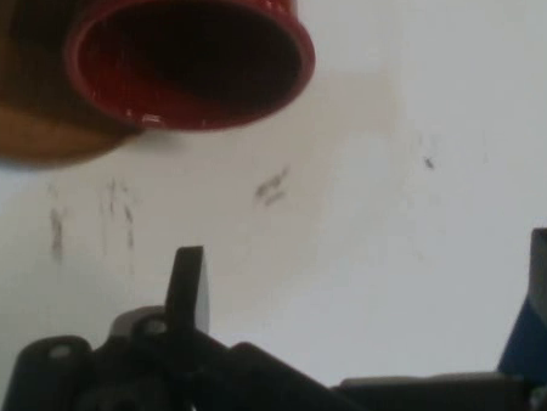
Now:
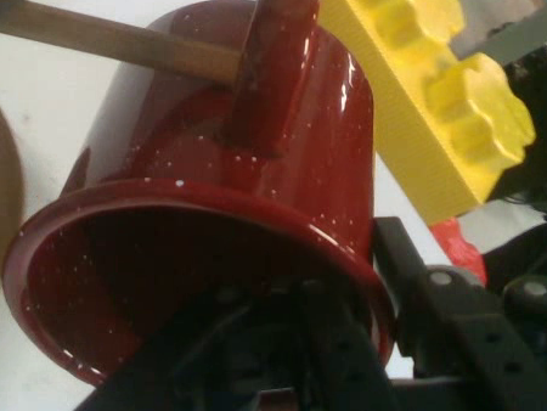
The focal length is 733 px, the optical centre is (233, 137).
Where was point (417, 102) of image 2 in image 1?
out of view
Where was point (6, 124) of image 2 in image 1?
out of view
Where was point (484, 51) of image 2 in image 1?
out of view
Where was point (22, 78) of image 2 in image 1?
out of view
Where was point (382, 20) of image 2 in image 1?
out of view
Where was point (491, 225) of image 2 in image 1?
out of view
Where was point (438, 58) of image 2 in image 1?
out of view
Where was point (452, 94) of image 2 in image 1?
out of view
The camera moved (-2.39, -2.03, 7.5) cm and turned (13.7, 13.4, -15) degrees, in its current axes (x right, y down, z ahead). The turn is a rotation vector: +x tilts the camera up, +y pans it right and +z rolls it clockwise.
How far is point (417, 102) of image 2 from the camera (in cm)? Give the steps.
In image 1: out of view, so can't triangulate
Depth ≈ 75.9 cm
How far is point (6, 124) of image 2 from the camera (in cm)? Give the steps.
In image 1: out of view, so can't triangulate
Depth ≈ 31.3 cm
